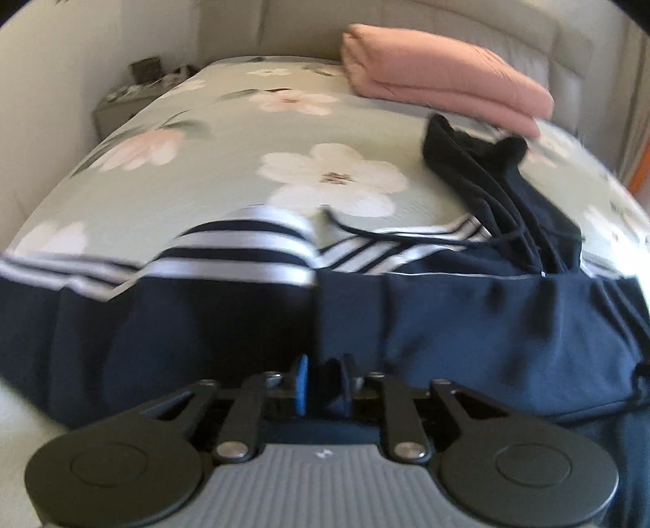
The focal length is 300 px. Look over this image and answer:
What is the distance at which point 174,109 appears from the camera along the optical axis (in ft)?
1.798

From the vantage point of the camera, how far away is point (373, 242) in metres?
0.282

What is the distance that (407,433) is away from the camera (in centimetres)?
6.5

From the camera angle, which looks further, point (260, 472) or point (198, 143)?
point (198, 143)

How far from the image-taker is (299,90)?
0.670m

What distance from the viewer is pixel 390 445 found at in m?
0.062

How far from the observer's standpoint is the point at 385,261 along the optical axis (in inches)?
10.49

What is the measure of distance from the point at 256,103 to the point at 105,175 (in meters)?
0.368

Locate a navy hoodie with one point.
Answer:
(467, 324)

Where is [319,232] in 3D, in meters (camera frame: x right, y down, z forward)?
(-0.003, -0.056, 0.302)

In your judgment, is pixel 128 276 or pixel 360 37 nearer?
pixel 128 276

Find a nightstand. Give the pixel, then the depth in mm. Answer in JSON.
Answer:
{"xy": [123, 101], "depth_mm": 949}

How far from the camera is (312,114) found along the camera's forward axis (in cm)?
54.0

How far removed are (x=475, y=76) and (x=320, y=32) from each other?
0.671 metres

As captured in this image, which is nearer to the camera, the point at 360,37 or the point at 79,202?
the point at 79,202

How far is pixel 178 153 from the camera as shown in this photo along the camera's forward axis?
0.400 meters

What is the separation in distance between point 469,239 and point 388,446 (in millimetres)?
298

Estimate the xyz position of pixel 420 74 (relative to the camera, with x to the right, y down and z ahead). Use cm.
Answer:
(25.5, -55.3, 61.5)

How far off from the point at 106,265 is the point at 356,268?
244 mm
